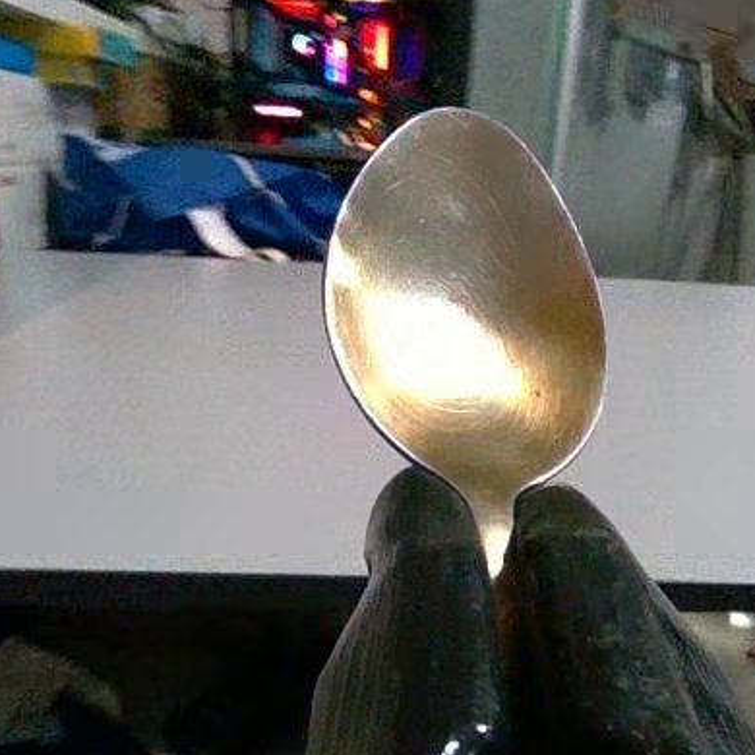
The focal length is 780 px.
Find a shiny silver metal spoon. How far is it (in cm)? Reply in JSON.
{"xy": [465, 316], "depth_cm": 12.0}
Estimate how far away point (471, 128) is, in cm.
12.2
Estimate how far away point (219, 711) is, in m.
0.865
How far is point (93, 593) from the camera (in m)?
0.265
